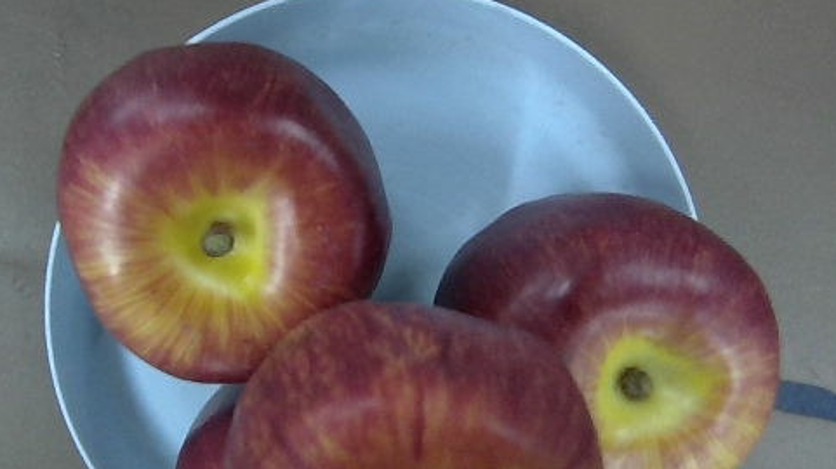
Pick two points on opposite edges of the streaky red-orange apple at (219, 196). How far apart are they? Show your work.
Real size ≈ 6.9 cm
Edge pixels: (85, 289), (348, 109)
Apparent size = √((348 - 85)² + (289 - 109)²) = 319 px
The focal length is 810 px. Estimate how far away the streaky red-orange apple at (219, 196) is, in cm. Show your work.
Depth = focal length · real size / apparent size = 810 · 6.9 / 319 = 17.5 cm
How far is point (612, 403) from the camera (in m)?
0.180
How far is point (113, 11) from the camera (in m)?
0.225
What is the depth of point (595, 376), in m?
0.178
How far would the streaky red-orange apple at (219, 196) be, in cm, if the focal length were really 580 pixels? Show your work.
Depth = focal length · real size / apparent size = 580 · 6.9 / 319 = 12.5 cm
